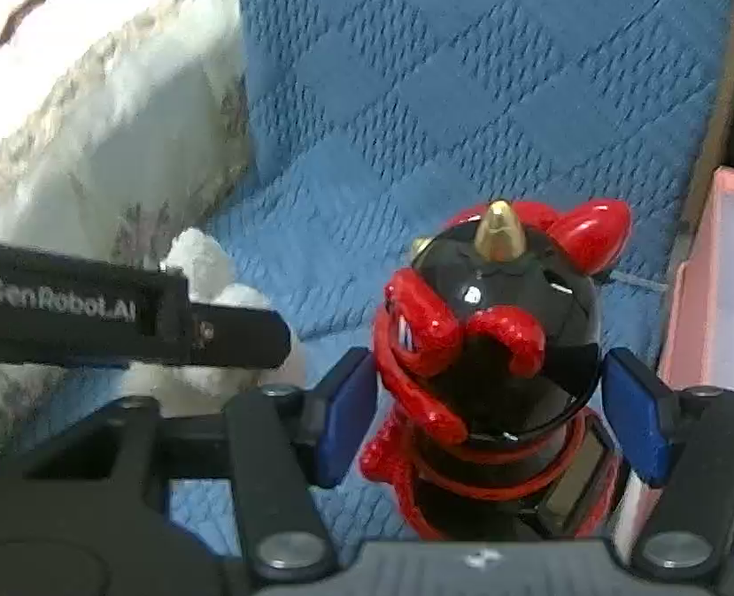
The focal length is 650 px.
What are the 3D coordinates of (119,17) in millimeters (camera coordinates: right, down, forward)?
(-221, -228, 471)

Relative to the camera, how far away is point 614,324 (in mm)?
439

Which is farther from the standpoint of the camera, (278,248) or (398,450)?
(278,248)

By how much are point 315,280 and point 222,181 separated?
0.497 ft

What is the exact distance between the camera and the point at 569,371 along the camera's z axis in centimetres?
11.7

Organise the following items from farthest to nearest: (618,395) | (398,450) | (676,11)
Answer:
(676,11) > (398,450) > (618,395)

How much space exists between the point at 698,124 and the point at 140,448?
39.6 centimetres

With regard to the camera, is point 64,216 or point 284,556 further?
point 64,216

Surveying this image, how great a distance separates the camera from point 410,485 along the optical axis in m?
0.144

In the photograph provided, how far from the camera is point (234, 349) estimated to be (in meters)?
0.176

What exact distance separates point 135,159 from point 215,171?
103 millimetres

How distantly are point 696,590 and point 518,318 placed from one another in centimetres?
6.7

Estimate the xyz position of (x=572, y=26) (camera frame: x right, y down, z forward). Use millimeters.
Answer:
(131, -176, 364)

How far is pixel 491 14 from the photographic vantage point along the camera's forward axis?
38.9 cm

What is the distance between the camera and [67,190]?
413 millimetres

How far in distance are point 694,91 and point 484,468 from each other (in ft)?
1.084

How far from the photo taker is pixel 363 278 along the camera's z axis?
1.616ft

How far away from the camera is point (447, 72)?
0.439m

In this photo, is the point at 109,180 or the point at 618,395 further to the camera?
the point at 109,180

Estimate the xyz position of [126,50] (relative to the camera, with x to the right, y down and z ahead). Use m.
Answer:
(-0.203, -0.190, 0.456)

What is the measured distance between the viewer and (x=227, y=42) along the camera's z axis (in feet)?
1.702

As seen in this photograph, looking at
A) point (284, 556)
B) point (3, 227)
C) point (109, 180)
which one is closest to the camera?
point (284, 556)

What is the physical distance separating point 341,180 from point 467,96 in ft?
0.473
